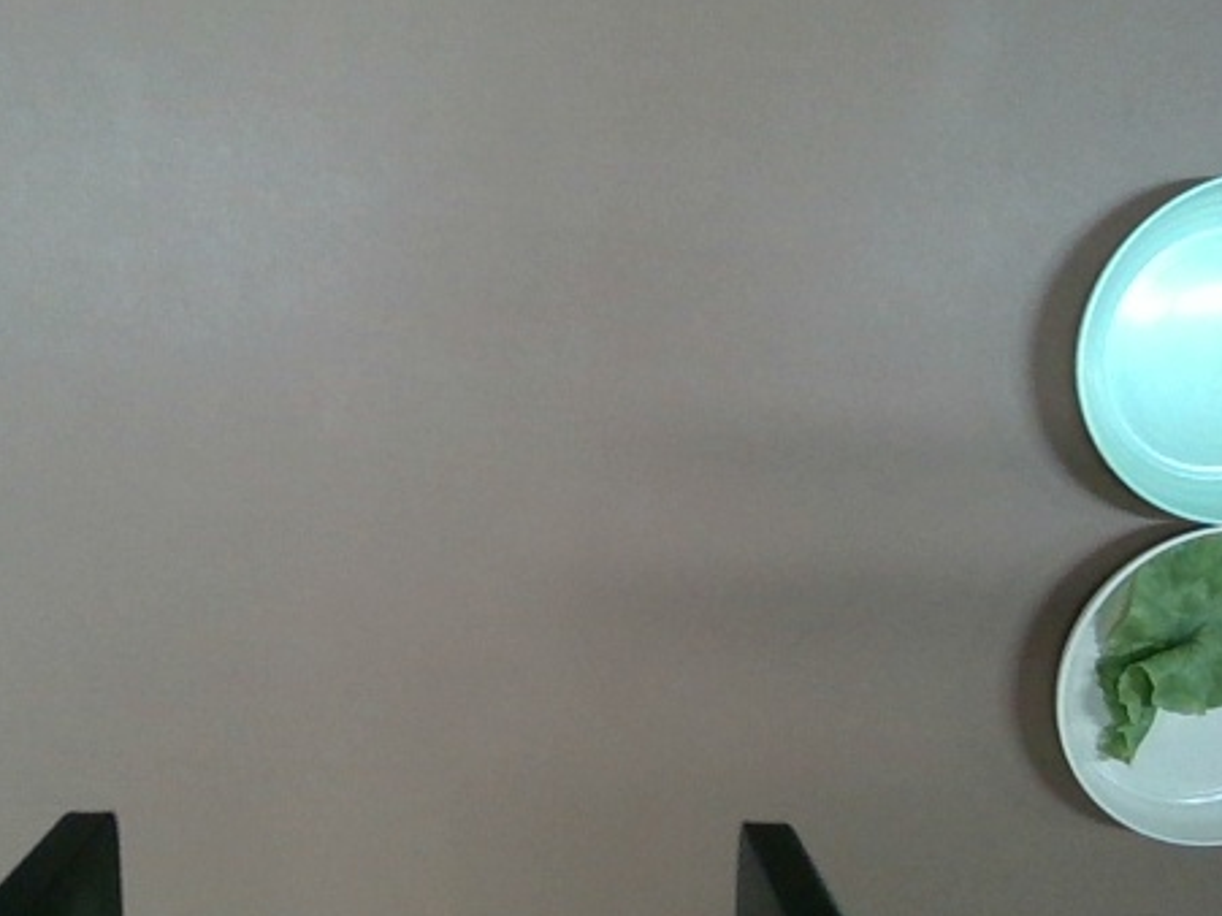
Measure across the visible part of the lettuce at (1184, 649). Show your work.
True size ≈ 9.8 cm
Endpoints: (1139, 569), (1217, 706)
Apparent size = √((1217 − 1139)² + (706 − 569)²) = 158 px
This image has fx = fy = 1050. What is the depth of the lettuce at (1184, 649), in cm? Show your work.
Depth = focal length × true size ÷ apparent size = 1050 × 9.8 ÷ 158 = 65.1 cm
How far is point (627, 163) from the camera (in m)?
0.591
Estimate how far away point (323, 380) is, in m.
0.610
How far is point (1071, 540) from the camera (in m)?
0.629
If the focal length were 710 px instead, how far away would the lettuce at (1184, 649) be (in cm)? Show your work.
Depth = focal length × true size ÷ apparent size = 710 × 9.8 ÷ 158 = 44.0 cm
